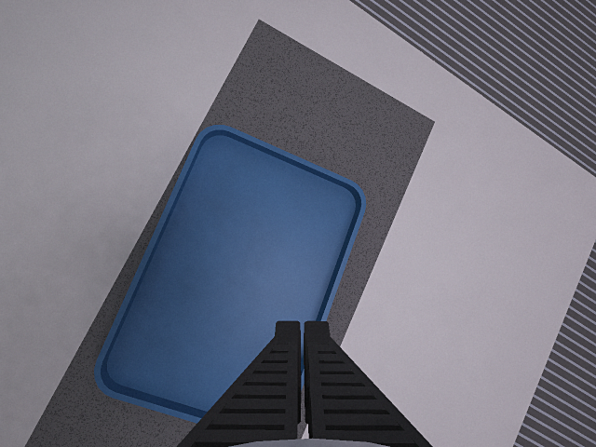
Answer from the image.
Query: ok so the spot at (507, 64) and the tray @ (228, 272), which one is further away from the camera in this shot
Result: the spot at (507, 64)
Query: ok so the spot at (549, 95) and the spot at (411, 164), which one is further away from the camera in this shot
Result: the spot at (549, 95)
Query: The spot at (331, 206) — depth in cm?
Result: approximately 42.1 cm
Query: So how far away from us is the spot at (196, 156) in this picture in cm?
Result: approximately 38.7 cm
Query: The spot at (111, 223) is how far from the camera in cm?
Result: approximately 37.5 cm
